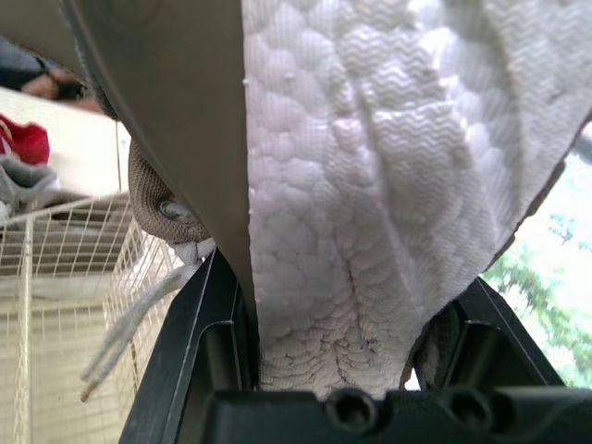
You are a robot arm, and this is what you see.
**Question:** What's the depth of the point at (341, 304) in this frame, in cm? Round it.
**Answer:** 6 centimeters

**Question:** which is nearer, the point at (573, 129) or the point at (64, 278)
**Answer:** The point at (573, 129)

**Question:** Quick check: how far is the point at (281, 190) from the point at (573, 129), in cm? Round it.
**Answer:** 5 centimeters

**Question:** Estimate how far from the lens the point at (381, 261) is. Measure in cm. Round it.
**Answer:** 6 centimeters

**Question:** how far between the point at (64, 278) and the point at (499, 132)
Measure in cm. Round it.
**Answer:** 38 centimeters

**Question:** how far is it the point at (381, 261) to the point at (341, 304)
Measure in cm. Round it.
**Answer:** 1 centimeter

